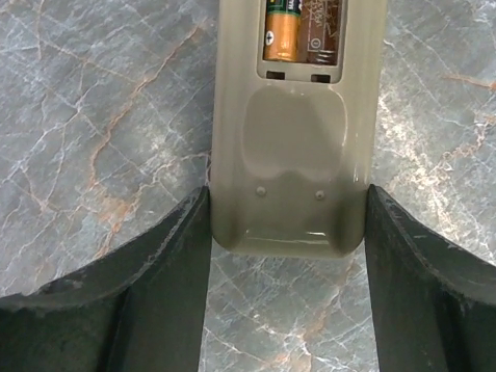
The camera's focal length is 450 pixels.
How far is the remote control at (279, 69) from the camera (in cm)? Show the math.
True size ~ 4.7 cm
Edge pixels: (216, 66), (378, 76)
Apparent size = sqrt((378 - 216)**2 + (76 - 66)**2) = 162 px
Depth = focal length * true size / apparent size = 450 * 4.7 / 162 = 13.1 cm
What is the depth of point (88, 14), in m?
0.142
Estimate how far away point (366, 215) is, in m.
0.140
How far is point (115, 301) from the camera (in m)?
0.065
